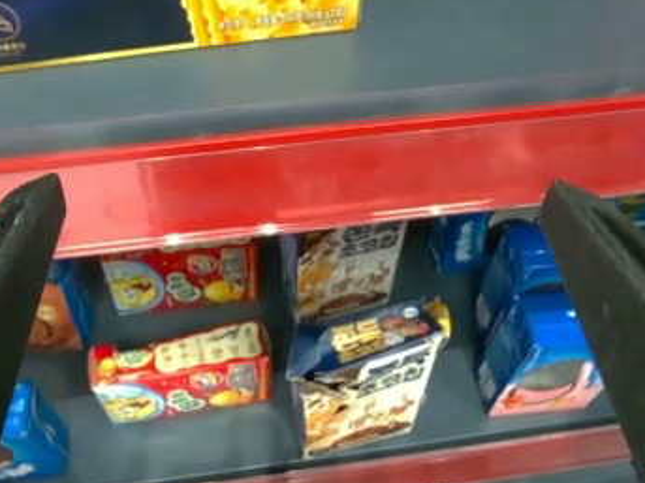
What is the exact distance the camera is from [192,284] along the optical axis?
1.947ft

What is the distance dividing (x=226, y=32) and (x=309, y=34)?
0.04 metres

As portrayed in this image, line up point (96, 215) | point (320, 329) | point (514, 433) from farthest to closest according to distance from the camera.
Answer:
point (514, 433) → point (320, 329) → point (96, 215)

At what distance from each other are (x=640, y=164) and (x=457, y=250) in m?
0.39

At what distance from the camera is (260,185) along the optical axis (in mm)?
232

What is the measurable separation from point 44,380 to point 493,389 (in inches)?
16.39

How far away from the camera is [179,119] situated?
22.2 cm

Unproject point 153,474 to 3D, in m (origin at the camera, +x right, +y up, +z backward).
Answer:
(-0.149, -0.204, -0.525)

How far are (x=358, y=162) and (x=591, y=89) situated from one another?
98mm

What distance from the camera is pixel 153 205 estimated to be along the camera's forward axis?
226mm

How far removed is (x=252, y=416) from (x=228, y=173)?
1.271 ft

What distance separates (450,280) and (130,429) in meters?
0.36

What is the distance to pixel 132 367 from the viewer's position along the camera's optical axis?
19.63 inches

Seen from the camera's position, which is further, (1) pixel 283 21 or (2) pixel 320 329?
(2) pixel 320 329

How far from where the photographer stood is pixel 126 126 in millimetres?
218

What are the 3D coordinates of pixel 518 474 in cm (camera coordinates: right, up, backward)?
(17.6, -21.3, -58.4)

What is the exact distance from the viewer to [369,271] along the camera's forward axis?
59.2 centimetres

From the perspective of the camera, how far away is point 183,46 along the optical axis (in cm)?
24.5

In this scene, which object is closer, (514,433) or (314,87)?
(314,87)

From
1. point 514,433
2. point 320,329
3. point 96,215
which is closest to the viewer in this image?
point 96,215

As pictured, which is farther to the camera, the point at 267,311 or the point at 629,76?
the point at 267,311

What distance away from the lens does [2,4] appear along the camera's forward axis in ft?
0.69

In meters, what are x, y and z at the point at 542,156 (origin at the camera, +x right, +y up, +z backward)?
(0.086, 0.034, -0.253)
